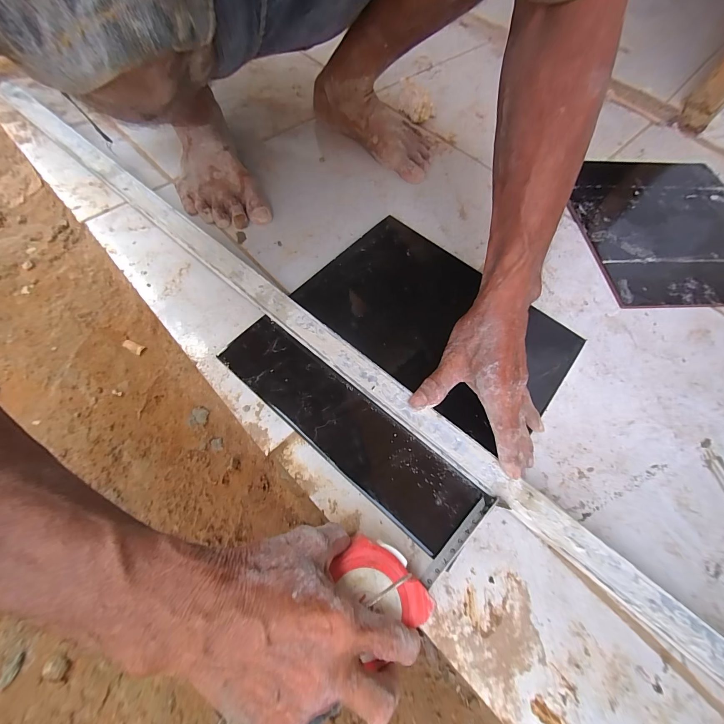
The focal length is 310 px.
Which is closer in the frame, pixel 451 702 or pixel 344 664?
pixel 344 664

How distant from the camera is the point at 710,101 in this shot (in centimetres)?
55.0

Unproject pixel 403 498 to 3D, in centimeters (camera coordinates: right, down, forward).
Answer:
(3.7, 12.2, 27.7)

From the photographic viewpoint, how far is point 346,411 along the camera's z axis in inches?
12.08

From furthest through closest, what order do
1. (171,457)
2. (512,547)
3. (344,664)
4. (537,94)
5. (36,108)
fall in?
(36,108), (171,457), (512,547), (537,94), (344,664)

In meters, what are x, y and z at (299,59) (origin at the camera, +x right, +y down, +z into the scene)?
(-0.123, -0.595, 0.606)

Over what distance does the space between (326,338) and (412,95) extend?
19.96 inches

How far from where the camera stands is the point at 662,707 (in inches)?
9.31

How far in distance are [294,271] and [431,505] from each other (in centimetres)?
30.3

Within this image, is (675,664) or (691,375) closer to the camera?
(675,664)

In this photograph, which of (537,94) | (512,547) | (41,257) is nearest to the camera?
(537,94)

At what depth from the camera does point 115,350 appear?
35.0 centimetres

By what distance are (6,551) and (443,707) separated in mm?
303

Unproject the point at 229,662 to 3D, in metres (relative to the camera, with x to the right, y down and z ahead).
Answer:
(-0.065, 0.148, 0.152)

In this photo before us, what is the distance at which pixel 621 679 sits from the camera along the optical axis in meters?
0.242

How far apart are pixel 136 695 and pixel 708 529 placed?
1.684 feet

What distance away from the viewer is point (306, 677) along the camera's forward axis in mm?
156

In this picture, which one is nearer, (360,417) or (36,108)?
(360,417)

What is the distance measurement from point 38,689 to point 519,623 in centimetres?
37.6

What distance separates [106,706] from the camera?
235 millimetres

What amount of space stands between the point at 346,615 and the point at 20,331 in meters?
0.455

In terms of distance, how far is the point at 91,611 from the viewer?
0.138m

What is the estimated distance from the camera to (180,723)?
22.9 centimetres
